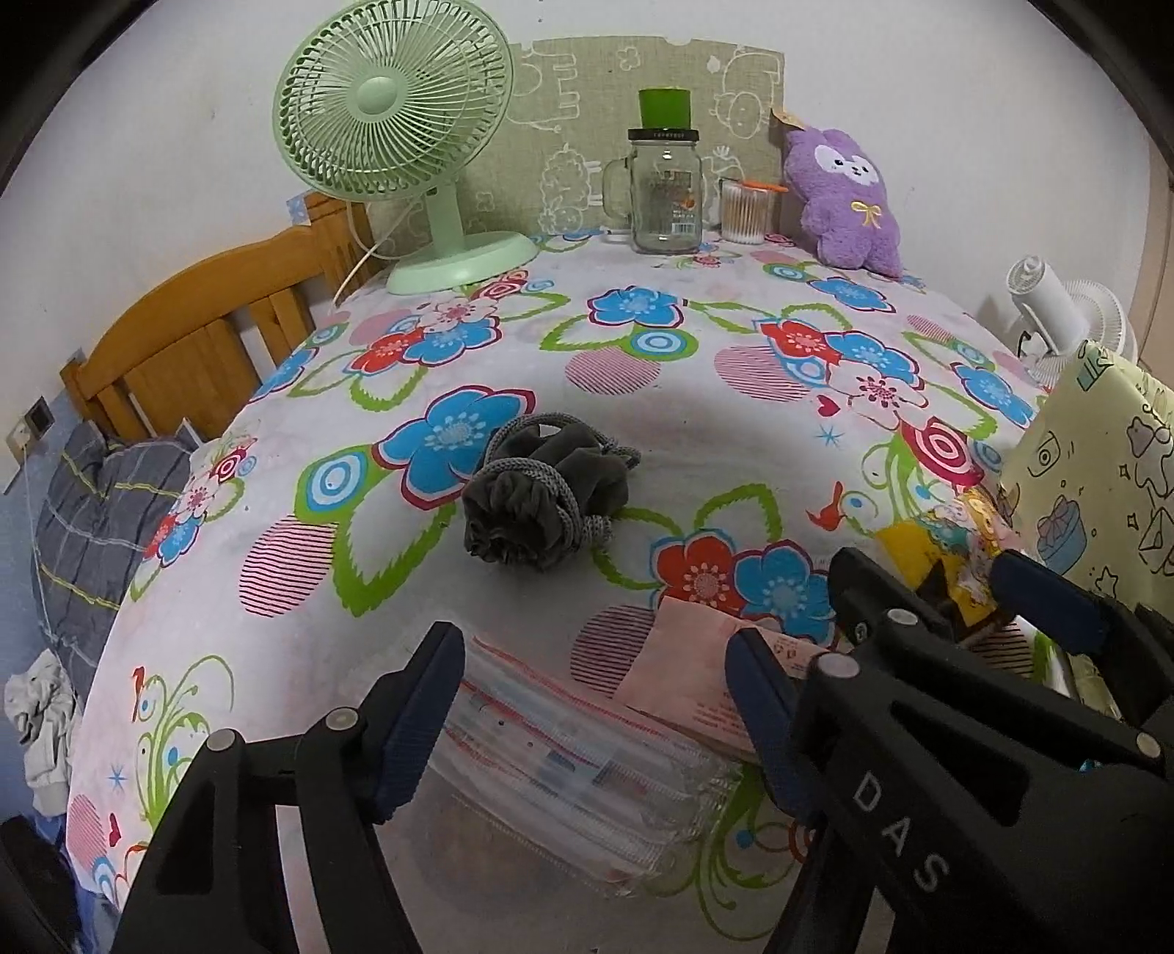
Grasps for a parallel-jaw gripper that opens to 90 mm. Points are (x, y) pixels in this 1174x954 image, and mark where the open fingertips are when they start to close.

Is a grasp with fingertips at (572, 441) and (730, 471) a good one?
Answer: No

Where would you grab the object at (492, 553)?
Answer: [[451, 523], [657, 487]]

